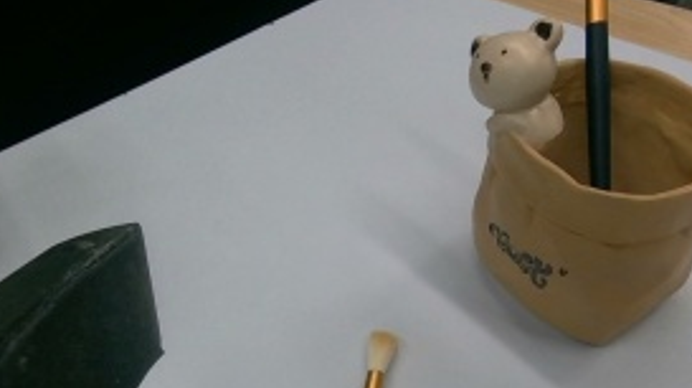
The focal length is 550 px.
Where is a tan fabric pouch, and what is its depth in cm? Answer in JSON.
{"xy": [586, 249], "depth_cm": 17.3}
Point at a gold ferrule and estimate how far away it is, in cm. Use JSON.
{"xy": [373, 384], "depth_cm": 20.2}
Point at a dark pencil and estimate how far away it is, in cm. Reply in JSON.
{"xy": [596, 57], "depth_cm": 19.2}
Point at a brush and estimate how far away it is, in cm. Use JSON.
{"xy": [381, 341], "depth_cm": 21.5}
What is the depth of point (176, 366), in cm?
22.6
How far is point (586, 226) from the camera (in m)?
0.166
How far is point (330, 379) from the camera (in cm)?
21.2
